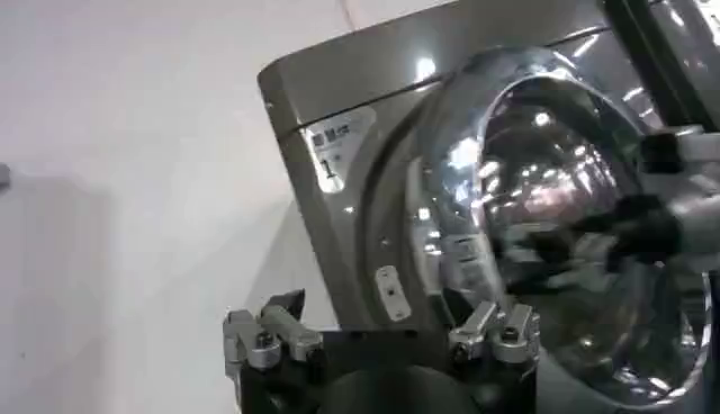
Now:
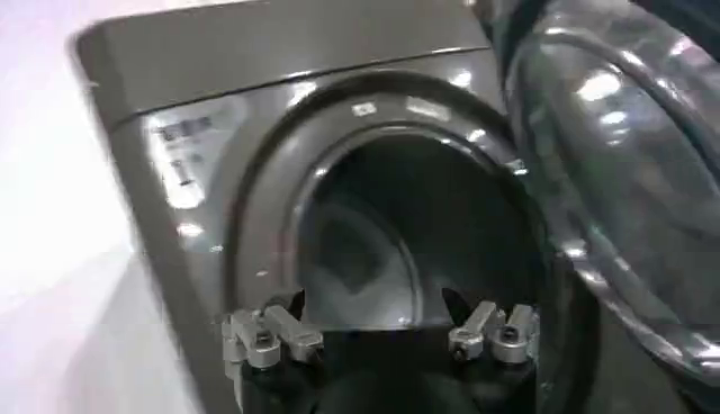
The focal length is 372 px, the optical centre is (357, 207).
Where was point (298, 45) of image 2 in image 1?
[417, 56]
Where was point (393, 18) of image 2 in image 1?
[507, 13]
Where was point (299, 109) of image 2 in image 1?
[413, 113]
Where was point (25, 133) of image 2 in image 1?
[214, 123]
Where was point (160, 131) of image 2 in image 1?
[312, 138]
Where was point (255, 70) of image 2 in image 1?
[383, 83]
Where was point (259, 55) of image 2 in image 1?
[385, 70]
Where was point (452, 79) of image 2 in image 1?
[566, 67]
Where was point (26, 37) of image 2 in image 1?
[212, 47]
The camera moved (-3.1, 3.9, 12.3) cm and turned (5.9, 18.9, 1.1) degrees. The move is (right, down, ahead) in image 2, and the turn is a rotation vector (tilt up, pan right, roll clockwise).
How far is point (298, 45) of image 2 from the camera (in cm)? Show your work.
In image 1: (417, 56)
Lens distortion: small
With the camera's turn undone = (417, 56) rotated by (-5.9, -18.9, -1.1) degrees = (291, 99)
Disparity in y = 99 - 45 = 54 px
Pixels from centre = 99 - 207 = -108 px
Depth = (focal length * move down - pixels from centre * move ahead) / disparity = (372 * 3.9 - (-108) * 12.3) / 54 = (1450.8 - (-1328.4)) / 54 = 2779.2 / 54 = 51.5 cm
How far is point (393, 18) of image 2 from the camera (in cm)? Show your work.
In image 1: (507, 13)
Lens distortion: small
With the camera's turn undone = (507, 13) rotated by (-5.9, -18.9, -1.1) degrees = (370, 69)
Disparity in y = 69 - 18 = 51 px
Pixels from centre = 69 - 207 = -138 px
Depth = (focal length * move down - pixels from centre * move ahead) / disparity = (372 * 3.9 - (-138) * 12.3) / 51 = (1450.8 - (-1697.4)) / 51 = 3148.2 / 51 = 61.7 cm
